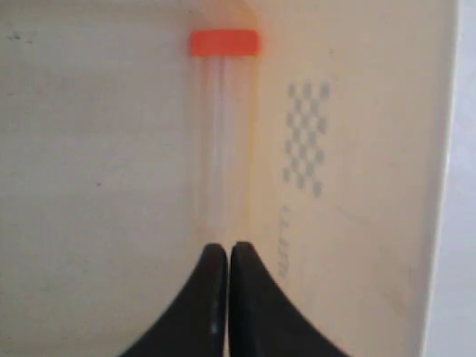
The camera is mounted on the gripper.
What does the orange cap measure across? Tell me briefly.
The span of the orange cap from edge to edge is 1.3 cm.
